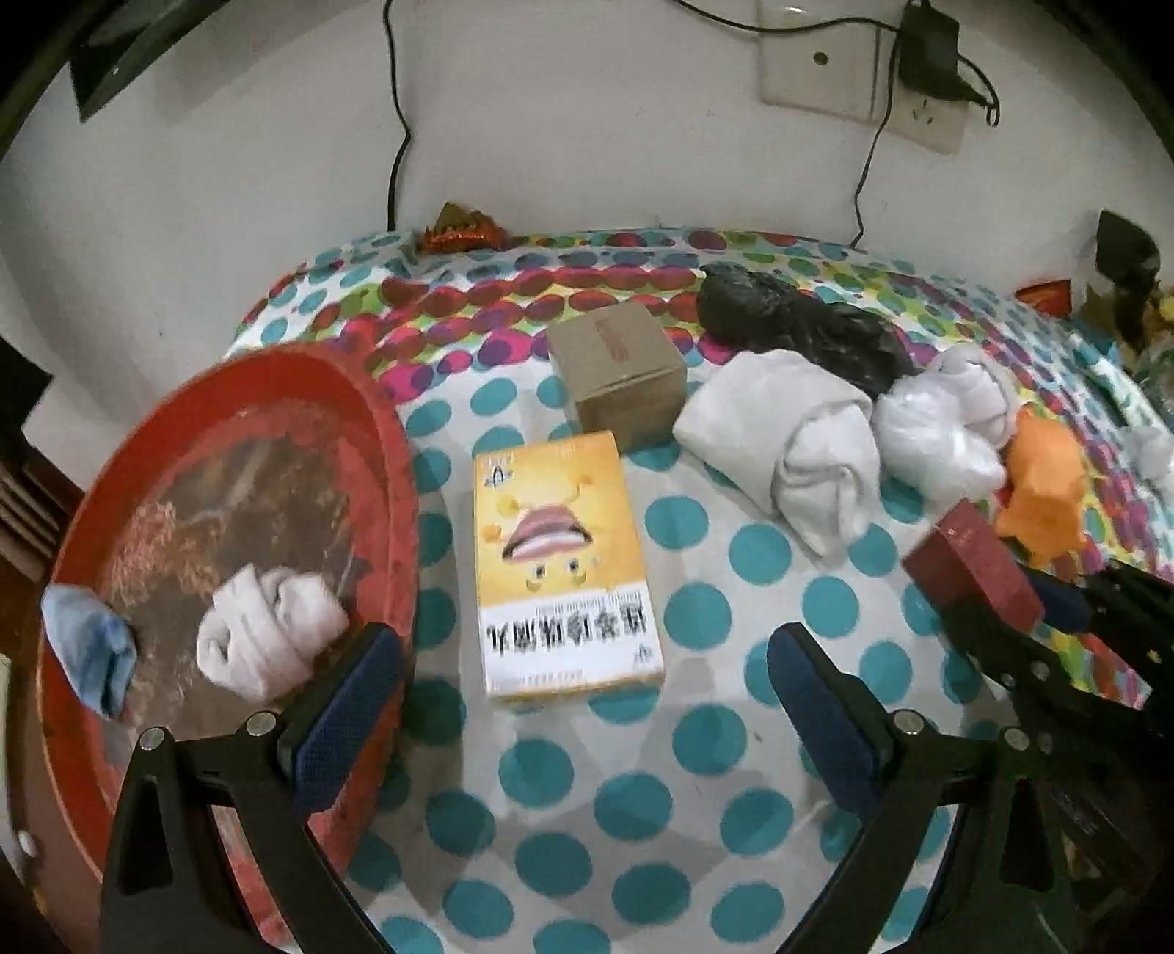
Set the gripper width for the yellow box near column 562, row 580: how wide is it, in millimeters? My estimate is 51 millimeters.
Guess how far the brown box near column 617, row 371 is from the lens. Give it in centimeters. It's roughly 15.8 centimeters from the lens.
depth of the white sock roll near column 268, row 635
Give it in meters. Roughly 0.126 meters from the viewpoint.
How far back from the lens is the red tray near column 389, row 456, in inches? Estimated at 6.0 inches.
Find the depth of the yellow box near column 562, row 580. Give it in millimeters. Estimated at 131 millimeters.
